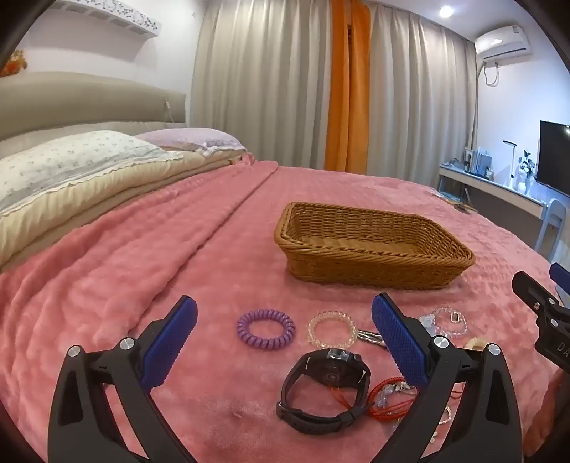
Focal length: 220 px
Compute the norm of the vector from the spot at 149,79 to the black watch at pixel 326,388. I need it in cm.
191.6 centimetres

Where along the depth axis is the black watch at pixel 326,388, counting from the camera in cm?
13.9 centimetres

How far away does the spot at 438,331 sit from the point where this was shot in cm?
18.3 centimetres

